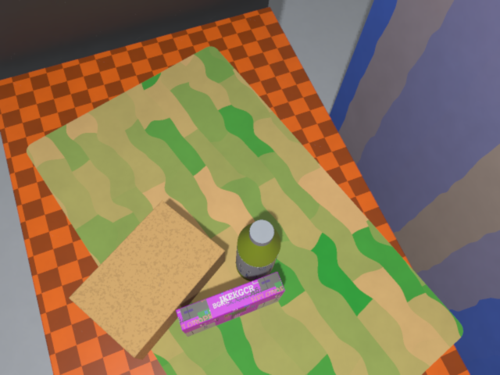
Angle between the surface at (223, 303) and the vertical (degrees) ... 90
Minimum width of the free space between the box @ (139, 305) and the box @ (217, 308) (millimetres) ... 6
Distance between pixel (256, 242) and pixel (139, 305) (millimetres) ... 192
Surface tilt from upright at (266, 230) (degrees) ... 90
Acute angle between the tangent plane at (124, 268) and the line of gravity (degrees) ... 90
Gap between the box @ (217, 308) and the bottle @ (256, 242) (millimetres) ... 11
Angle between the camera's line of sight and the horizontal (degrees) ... 67
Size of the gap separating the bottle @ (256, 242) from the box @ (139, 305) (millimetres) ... 16
